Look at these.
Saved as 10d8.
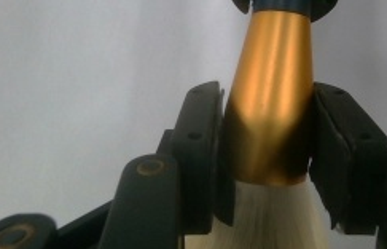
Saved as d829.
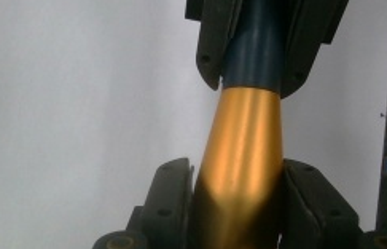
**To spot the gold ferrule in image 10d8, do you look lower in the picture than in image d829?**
no

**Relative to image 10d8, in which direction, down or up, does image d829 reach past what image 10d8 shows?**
up

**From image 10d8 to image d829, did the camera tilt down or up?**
up

